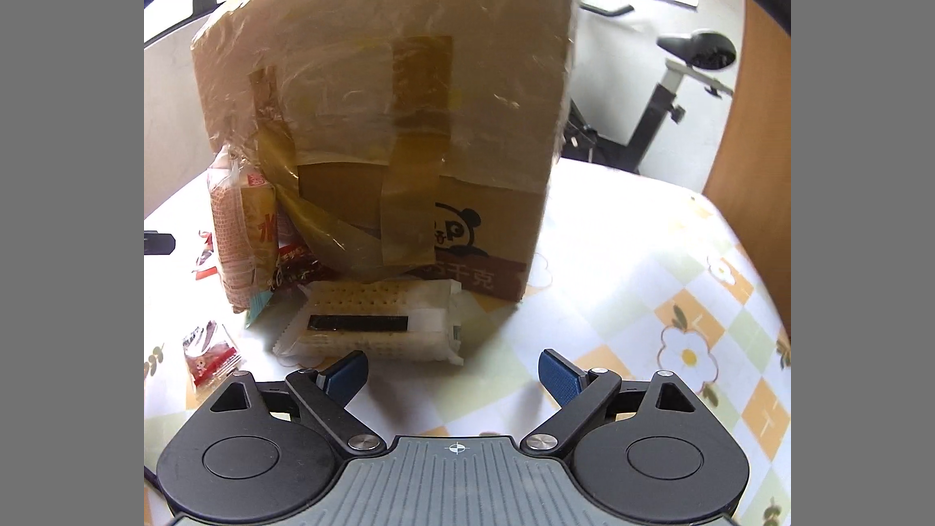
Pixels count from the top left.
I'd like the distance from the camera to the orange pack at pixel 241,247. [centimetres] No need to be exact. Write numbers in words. fifteen centimetres
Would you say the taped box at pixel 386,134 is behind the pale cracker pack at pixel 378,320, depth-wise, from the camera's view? no
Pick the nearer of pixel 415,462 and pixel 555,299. pixel 415,462
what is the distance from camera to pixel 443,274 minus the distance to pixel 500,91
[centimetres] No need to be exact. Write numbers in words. nine centimetres
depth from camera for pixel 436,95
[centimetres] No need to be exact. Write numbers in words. twelve centimetres
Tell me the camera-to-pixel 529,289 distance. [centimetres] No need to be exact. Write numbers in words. twenty-two centimetres
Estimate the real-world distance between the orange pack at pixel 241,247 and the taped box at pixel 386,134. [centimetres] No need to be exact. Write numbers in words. eleven centimetres
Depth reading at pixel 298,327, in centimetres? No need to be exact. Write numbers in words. seventeen centimetres
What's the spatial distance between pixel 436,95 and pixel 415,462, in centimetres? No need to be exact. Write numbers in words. fourteen centimetres
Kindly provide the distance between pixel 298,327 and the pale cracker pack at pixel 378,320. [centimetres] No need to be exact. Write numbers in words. five centimetres
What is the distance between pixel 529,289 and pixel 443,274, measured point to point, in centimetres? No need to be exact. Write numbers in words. seven centimetres
